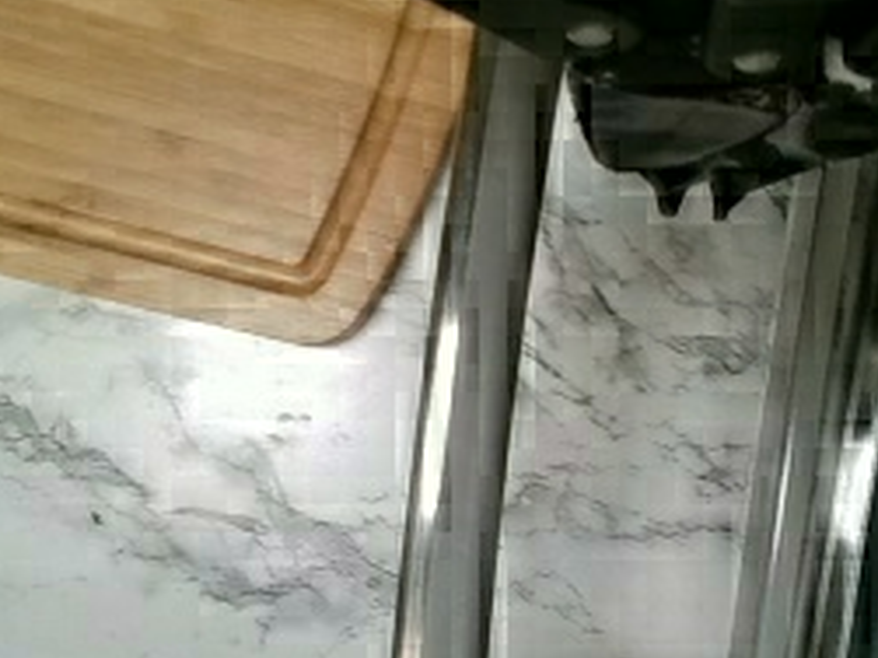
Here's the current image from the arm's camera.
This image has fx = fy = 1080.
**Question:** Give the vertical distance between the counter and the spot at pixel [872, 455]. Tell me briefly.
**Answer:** The spot at pixel [872, 455] is 5.1 cm above the counter.

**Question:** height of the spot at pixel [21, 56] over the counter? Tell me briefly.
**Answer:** Relative to the counter, the height of the spot at pixel [21, 56] is 1.9 cm.

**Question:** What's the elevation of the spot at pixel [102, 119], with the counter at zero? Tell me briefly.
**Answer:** Measured up from the counter, the spot at pixel [102, 119] is at 1.9 cm.

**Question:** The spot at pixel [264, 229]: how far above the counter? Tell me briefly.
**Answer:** The spot at pixel [264, 229] is 2.0 cm above the counter.

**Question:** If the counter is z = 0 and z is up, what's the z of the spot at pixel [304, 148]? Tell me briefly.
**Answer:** Relative to the counter, the height of the spot at pixel [304, 148] is 2.0 cm.

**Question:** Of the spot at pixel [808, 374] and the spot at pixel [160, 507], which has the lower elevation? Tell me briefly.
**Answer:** The one that's lower is the spot at pixel [160, 507].

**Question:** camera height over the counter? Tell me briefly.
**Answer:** The camera is 35.8 cm above the counter.

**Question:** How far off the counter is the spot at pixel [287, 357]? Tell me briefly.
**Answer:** The spot at pixel [287, 357] is 0.0 cm above the counter.

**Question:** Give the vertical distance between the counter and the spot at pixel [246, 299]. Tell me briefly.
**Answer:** The spot at pixel [246, 299] is 2.0 cm above the counter.

